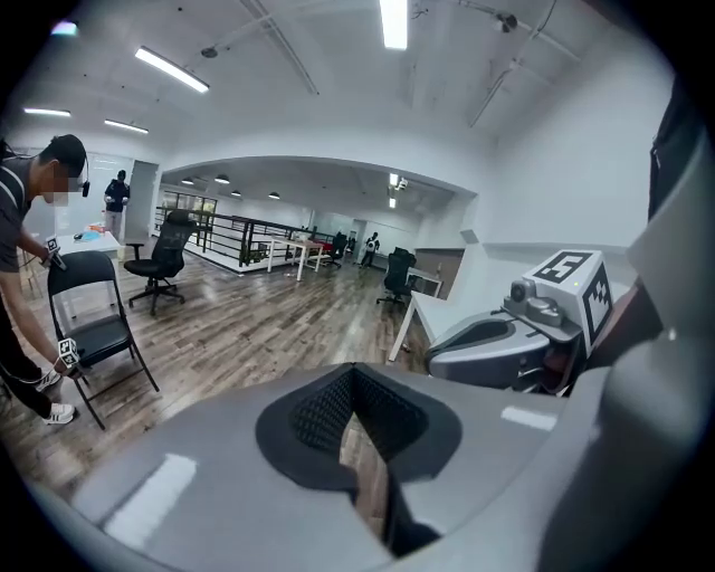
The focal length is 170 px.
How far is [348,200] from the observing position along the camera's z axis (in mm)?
4801

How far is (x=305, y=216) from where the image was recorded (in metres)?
4.822

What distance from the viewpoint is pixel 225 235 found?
334.1cm

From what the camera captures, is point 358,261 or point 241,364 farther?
point 358,261

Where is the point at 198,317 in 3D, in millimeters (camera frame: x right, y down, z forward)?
(-1585, 357, 1348)

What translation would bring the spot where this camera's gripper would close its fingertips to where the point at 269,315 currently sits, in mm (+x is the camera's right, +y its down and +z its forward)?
(-1000, 334, 1756)

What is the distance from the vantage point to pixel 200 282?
2.014 meters

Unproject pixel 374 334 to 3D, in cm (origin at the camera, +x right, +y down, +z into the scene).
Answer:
(27.6, 66.9, 212.0)

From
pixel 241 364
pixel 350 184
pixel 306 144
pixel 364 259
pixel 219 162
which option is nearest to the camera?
pixel 241 364

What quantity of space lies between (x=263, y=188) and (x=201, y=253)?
2617 mm

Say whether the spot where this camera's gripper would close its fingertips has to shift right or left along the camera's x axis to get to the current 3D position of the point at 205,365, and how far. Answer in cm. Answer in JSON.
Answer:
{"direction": "left", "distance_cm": 109.8}

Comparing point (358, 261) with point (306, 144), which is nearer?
point (306, 144)

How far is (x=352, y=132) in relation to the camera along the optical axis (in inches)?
78.80

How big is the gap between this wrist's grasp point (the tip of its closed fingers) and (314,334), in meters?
1.801

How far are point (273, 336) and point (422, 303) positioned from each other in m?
1.398

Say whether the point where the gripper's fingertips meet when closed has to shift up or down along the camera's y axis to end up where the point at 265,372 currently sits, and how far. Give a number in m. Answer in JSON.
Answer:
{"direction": "down", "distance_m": 0.624}

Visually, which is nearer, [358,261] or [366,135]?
[366,135]

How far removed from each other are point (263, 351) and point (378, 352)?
1.164 meters

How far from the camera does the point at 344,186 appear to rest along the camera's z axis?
467.4cm

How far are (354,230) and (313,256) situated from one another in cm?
169.7

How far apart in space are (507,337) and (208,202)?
22.361ft

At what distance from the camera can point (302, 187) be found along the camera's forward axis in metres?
4.542

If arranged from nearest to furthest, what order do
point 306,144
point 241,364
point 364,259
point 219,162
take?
point 241,364, point 306,144, point 219,162, point 364,259

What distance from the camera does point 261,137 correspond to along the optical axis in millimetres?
2237

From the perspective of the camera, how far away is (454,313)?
1.122 meters

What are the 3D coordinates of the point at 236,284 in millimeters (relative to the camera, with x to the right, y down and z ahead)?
(-1849, 20, 2356)

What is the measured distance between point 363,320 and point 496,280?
1826 millimetres
